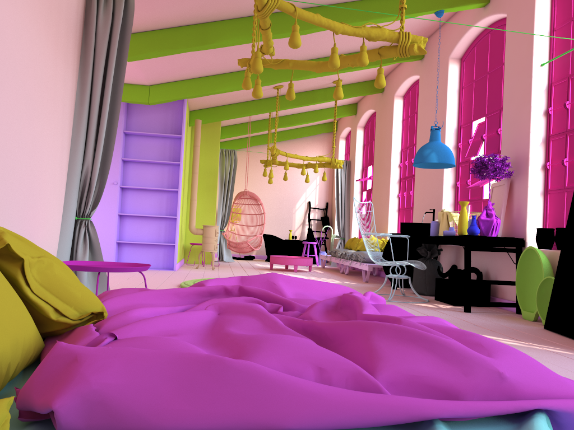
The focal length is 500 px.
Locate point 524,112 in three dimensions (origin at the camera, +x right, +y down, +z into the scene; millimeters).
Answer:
(2645, -1201, 5525)

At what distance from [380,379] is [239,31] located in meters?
5.41

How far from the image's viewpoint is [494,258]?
19.5 ft

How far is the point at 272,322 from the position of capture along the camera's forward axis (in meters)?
1.68

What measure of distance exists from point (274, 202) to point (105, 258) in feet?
21.8

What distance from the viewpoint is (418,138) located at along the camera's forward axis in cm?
846

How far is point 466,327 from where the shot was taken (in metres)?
4.26

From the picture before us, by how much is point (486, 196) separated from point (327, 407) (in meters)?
14.2

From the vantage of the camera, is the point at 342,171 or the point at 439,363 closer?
the point at 439,363

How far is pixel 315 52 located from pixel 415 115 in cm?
247

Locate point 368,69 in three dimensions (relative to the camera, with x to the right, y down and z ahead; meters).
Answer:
(1.56, -2.89, 9.50)

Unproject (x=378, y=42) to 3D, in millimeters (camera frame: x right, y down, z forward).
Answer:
(1468, -2861, 7961)

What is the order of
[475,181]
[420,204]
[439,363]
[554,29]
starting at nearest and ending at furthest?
1. [439,363]
2. [554,29]
3. [475,181]
4. [420,204]

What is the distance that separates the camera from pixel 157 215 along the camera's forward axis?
8498 mm

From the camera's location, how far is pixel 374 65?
327 inches

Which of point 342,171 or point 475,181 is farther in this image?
point 342,171

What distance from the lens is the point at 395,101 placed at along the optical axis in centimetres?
979

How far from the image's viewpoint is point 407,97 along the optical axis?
9683 millimetres

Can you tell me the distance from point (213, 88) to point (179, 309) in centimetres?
645

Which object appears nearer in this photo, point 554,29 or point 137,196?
point 554,29

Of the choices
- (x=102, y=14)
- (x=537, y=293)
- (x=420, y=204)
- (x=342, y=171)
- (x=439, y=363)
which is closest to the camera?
(x=439, y=363)

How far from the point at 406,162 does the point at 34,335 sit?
8586mm

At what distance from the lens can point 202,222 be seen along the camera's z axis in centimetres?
1077
